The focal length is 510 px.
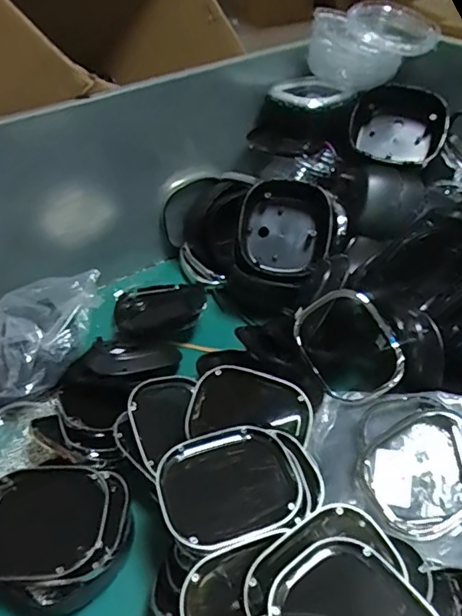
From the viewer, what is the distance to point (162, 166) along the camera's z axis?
878 millimetres

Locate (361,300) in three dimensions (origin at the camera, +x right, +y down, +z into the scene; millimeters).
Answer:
(171, -10, 667)

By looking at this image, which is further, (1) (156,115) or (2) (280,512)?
(1) (156,115)

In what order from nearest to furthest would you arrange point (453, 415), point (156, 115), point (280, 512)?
point (280, 512)
point (453, 415)
point (156, 115)

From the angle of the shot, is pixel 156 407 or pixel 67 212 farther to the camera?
pixel 67 212

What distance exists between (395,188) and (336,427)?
38.8 centimetres

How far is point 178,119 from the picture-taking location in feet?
2.662

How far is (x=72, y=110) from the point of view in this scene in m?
0.692

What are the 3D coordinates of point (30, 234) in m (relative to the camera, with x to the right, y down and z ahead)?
(-0.323, -0.118, 0.810)

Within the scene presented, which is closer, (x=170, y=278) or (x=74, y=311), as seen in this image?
(x=74, y=311)

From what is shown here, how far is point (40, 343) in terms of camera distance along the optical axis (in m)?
0.662

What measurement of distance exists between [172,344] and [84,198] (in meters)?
0.287

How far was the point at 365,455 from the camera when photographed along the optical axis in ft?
1.884

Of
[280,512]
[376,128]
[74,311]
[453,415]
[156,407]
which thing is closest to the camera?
[280,512]

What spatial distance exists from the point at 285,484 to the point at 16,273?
0.547m

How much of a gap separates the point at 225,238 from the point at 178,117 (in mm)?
215

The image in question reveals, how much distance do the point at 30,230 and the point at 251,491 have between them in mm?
541

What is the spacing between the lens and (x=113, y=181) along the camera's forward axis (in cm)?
84.3

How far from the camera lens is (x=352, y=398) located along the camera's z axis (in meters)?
0.652

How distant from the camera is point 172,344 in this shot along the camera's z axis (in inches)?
31.20

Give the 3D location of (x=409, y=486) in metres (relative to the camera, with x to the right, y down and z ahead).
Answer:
(0.198, 0.198, 0.563)

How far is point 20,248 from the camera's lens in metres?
0.802

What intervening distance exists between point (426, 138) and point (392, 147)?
0.185 ft
